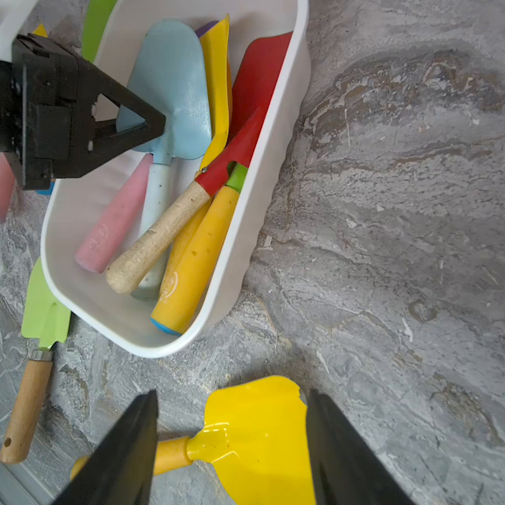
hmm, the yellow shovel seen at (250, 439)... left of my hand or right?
right
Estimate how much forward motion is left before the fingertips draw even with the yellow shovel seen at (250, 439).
71 mm
